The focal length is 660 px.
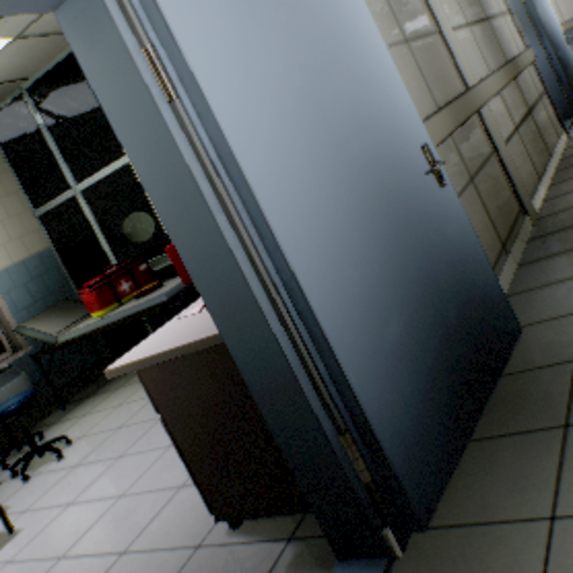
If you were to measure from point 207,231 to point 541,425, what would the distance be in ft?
4.87

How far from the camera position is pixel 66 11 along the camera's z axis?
1943mm

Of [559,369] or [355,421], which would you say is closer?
[355,421]

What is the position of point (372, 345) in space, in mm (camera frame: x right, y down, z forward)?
(286, 192, 2322)

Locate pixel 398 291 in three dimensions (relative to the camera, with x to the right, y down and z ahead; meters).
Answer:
(0.42, 0.01, 2.56)

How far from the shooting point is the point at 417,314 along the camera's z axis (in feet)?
8.60

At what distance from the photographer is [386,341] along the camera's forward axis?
2.40 meters

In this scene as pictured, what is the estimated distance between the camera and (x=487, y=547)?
212 centimetres

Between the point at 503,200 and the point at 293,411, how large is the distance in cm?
316

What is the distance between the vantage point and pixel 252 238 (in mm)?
2077

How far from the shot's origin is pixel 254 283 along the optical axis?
2075 millimetres

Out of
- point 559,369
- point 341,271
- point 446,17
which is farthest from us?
point 446,17

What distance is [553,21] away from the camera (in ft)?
30.1

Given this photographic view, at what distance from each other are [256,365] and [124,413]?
3733mm

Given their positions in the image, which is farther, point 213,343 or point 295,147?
point 213,343

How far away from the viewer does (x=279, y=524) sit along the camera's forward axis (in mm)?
2792

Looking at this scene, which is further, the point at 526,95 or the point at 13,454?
the point at 526,95

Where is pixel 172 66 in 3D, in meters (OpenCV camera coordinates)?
(-0.36, -0.69, 1.99)

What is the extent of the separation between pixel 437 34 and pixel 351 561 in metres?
3.82

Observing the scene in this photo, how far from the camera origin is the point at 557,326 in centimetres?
331

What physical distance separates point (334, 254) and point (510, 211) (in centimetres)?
292

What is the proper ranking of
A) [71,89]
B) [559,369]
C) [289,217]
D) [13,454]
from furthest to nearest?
[71,89]
[13,454]
[559,369]
[289,217]

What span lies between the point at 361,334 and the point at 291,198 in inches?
20.6
